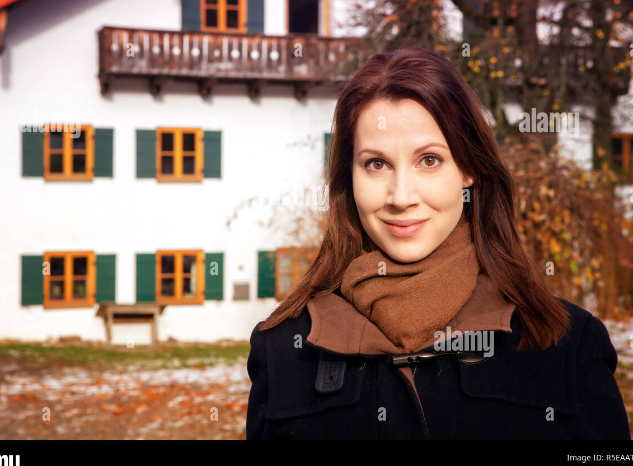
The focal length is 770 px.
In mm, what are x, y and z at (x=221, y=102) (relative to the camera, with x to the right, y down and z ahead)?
(-2231, -3069, 18038)

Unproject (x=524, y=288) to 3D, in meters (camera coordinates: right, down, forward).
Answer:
(0.50, 0.13, 1.85)

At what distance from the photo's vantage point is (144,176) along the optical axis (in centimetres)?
1749

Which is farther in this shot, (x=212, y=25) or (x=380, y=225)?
(x=212, y=25)

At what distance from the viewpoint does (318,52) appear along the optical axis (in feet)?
56.8

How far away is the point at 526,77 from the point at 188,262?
30.2ft

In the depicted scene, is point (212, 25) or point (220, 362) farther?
point (212, 25)

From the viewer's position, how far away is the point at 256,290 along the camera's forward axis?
59.0ft

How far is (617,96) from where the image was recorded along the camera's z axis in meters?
16.3

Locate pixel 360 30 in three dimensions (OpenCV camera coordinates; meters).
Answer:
(0.84, -3.83, 14.53)

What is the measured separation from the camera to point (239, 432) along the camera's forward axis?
8.12 metres

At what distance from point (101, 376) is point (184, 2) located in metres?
9.13

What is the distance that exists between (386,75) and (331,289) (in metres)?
0.56

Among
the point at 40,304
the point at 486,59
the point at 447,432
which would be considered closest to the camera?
the point at 447,432

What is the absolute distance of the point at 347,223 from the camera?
2.08 meters

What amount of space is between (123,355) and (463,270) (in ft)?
48.6

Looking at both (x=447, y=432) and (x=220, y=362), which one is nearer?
(x=447, y=432)

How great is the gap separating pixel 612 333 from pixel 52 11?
529 inches

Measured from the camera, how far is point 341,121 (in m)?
2.00

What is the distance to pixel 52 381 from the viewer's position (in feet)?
42.0

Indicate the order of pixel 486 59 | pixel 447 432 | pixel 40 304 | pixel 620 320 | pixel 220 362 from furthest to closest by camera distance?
pixel 40 304
pixel 220 362
pixel 486 59
pixel 620 320
pixel 447 432

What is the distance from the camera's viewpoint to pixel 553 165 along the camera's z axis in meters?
7.54
